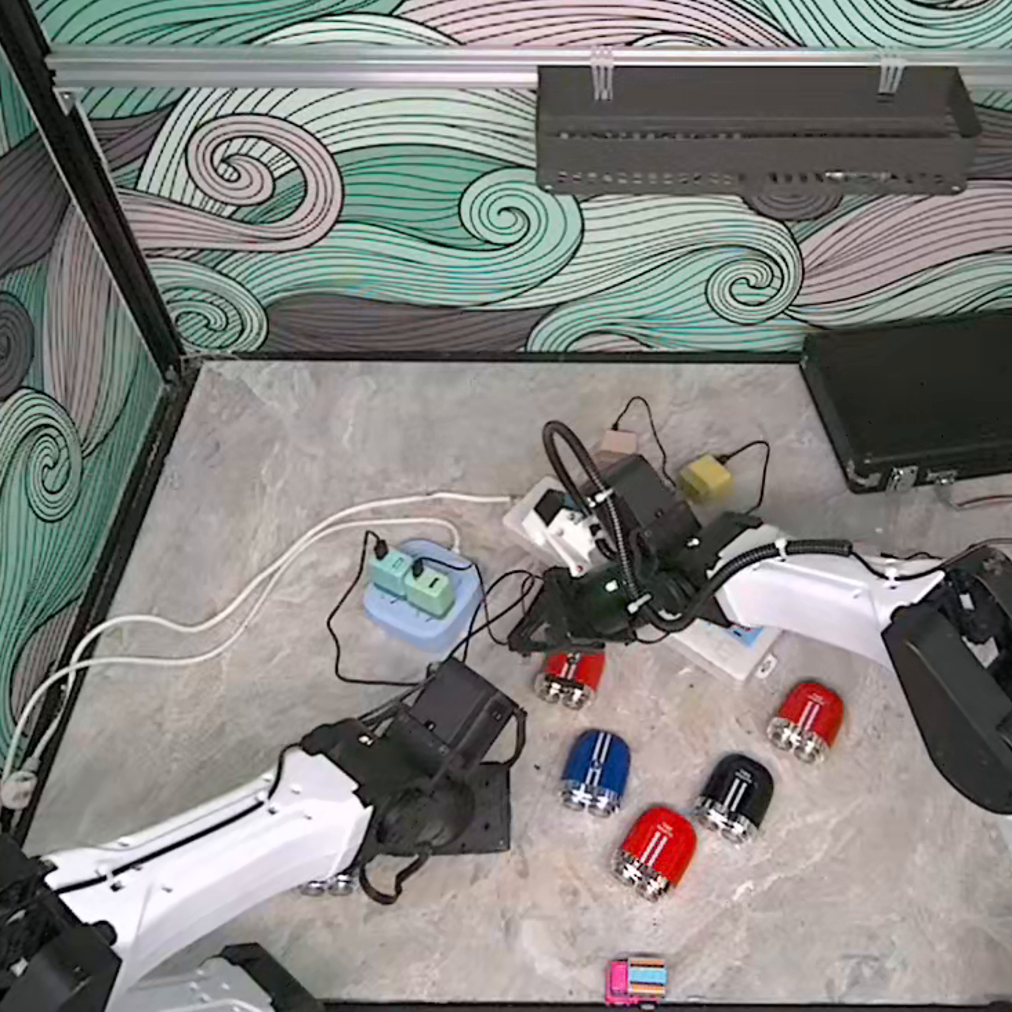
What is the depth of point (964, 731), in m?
0.548
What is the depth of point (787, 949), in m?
0.810
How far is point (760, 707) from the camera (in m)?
0.941
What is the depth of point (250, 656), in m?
0.980
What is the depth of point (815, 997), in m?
0.787
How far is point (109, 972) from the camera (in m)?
0.424
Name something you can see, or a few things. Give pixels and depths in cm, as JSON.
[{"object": "pink striped small box", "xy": [627, 983], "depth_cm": 76.6}, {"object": "red shaver front", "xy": [659, 848], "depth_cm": 82.9}, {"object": "black shaver", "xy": [736, 800], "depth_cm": 85.5}]
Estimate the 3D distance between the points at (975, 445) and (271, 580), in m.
0.756
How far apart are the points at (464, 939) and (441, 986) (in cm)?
3.7
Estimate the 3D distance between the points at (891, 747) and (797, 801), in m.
0.104
